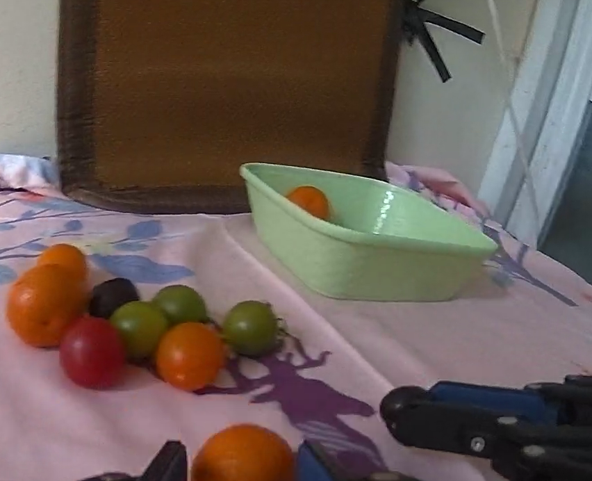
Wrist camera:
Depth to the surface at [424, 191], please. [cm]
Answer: 67.1
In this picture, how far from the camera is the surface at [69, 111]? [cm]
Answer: 45.8
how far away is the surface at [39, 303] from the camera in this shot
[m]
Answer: 0.211
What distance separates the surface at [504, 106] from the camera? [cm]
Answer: 77.3
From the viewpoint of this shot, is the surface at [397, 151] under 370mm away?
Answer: no
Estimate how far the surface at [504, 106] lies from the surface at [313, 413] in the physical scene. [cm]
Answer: 70.2
